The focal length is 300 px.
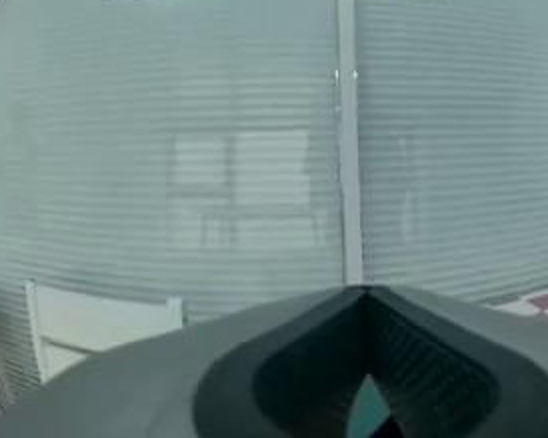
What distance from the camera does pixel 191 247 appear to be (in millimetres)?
629

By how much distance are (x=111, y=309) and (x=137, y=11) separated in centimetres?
61.1

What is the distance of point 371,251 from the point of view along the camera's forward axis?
1.920ft

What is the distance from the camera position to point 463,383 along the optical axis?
6.6 cm

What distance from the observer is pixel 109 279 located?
665 millimetres

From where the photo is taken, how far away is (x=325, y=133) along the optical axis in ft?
1.845

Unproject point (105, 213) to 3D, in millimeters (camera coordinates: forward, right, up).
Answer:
(647, -359, 0)

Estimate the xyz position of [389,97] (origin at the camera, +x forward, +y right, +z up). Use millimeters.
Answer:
(539, 226, 242)

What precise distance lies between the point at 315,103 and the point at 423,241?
35.6cm

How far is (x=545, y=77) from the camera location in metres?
0.470

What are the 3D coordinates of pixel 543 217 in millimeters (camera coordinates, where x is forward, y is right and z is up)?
(523, 597, -33)

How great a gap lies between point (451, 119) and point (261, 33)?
445 millimetres

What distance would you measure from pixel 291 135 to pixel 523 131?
524 mm

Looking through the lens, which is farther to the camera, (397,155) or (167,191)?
(167,191)

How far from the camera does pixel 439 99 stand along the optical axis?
52.4 cm

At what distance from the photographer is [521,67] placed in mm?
478

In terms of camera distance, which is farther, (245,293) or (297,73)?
(245,293)

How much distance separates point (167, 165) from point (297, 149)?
10.37 inches

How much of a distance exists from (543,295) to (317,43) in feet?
2.453

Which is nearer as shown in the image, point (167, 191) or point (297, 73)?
point (297, 73)

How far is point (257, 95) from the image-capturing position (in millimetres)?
570
